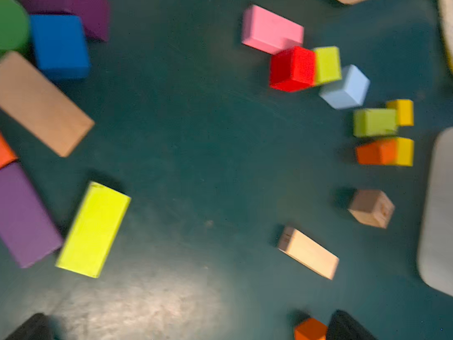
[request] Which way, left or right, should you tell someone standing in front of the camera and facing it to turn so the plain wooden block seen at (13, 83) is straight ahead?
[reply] right
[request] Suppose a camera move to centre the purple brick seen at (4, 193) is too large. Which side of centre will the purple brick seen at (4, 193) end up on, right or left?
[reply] right
